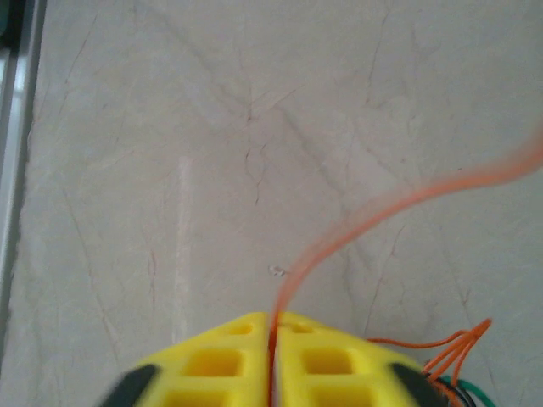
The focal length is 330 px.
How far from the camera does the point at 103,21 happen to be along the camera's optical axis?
228 millimetres

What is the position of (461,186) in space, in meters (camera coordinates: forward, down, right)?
(0.168, -0.009, 0.099)

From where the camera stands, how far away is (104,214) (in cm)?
19.9

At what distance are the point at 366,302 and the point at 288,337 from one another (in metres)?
0.103

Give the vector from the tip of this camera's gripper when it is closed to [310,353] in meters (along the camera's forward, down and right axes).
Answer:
(-0.022, -0.004, 0.008)

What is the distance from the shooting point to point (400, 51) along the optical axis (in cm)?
18.8

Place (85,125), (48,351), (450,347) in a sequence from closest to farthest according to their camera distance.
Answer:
(450,347)
(48,351)
(85,125)

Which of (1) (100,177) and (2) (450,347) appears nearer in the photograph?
(2) (450,347)

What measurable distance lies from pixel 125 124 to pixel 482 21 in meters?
0.216

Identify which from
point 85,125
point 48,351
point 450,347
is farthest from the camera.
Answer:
point 85,125

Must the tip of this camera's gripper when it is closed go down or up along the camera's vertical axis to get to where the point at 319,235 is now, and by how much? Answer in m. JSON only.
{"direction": "up", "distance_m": 0.019}

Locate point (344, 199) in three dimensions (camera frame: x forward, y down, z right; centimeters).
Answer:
(17.7, -0.3, 4.1)

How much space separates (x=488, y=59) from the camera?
0.178 m

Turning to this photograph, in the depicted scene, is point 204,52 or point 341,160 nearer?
point 341,160

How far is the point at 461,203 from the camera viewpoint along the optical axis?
0.167 meters

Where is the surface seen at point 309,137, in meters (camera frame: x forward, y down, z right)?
(0.187, -0.038, 0.023)

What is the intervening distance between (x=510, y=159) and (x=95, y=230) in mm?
231

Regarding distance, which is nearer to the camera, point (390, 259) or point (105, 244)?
point (390, 259)

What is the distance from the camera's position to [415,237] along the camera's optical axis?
6.60 inches

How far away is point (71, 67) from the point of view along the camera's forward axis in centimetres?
22.5

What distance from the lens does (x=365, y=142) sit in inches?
7.14

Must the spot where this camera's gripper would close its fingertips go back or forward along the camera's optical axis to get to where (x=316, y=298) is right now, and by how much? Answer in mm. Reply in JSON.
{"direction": "forward", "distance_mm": 77}

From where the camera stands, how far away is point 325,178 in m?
0.181

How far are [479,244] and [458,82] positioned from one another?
87 millimetres

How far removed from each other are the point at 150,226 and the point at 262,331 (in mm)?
134

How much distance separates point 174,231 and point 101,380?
0.089 metres

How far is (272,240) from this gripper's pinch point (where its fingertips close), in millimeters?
88
